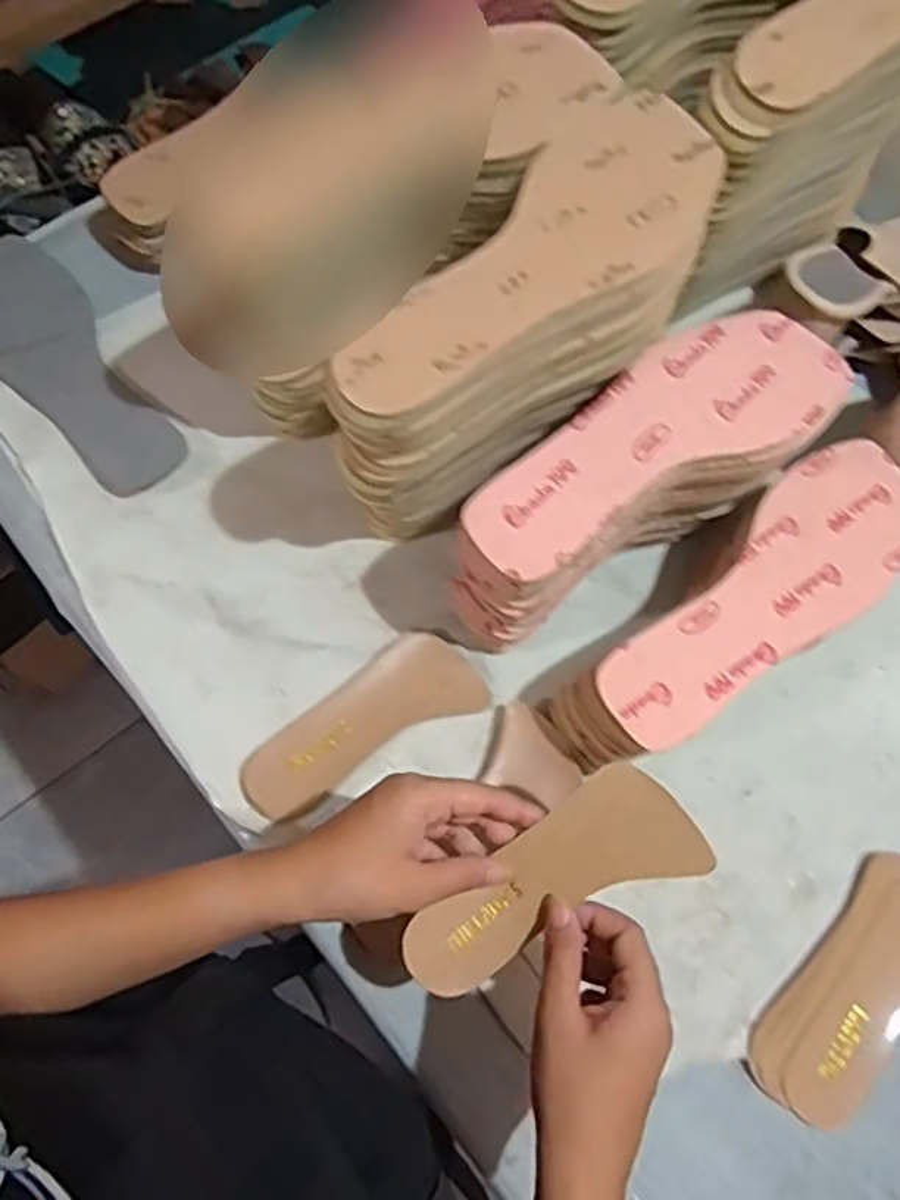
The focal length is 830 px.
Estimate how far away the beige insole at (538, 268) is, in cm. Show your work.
Edge pixels: (359, 417), (675, 106)
Actual span ≈ 21.4 cm
Span in pixels = sqrt((675 - 359)^2 + (417 - 106)^2) = 443 px
Depth = focal length * actual span / span in pixels = 830 * 21.4 / 443 = 40.1 cm
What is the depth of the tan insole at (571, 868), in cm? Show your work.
Edge pixels: (402, 951), (683, 809)
Actual span ≈ 15.3 cm
Span in pixels = sqrt((683 - 402)^2 + (951 - 809)^2) = 315 px
Depth = focal length * actual span / span in pixels = 830 * 15.3 / 315 = 40.3 cm
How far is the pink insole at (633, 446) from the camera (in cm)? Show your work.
Edge pixels: (463, 531), (834, 350)
Actual span ≈ 22.2 cm
Span in pixels = sqrt((834 - 463)^2 + (531 - 350)^2) = 413 px
Depth = focal length * actual span / span in pixels = 830 * 22.2 / 413 = 44.6 cm
